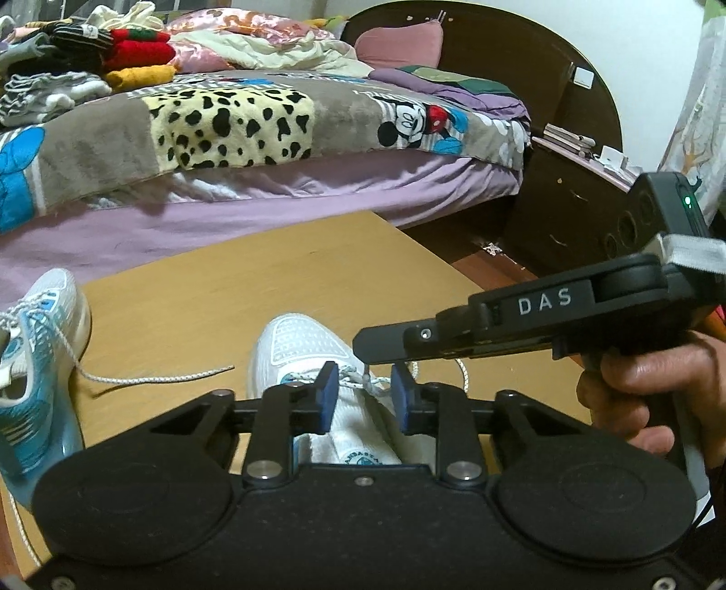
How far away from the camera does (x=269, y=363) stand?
24.5 centimetres

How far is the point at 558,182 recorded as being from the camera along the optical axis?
102.1 centimetres

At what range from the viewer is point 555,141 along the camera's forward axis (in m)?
1.066

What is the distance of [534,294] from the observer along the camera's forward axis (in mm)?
112

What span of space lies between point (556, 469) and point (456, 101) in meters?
1.218

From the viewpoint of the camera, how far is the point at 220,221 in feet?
1.653

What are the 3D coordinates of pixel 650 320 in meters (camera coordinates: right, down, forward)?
(0.109, 0.011, 0.095)

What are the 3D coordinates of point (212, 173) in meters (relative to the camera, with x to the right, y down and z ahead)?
(-0.244, -0.192, 0.480)

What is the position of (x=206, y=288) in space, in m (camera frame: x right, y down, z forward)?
(-0.193, -0.005, 0.381)

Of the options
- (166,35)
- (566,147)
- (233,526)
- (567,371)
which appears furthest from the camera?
(566,147)

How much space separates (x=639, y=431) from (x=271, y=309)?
359 millimetres

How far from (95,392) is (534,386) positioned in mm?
467

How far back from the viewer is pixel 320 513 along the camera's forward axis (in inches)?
1.92

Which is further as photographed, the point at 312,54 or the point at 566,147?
the point at 312,54

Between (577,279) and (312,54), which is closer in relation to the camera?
(577,279)

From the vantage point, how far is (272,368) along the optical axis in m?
0.240

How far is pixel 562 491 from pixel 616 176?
125.7cm

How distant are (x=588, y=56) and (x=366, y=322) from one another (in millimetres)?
1525

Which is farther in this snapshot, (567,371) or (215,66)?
(215,66)

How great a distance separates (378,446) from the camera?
198 millimetres

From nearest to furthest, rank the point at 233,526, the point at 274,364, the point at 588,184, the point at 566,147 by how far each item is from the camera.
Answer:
the point at 233,526
the point at 274,364
the point at 588,184
the point at 566,147

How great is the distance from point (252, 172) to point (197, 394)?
1.304 ft

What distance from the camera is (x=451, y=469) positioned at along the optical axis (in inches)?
2.34
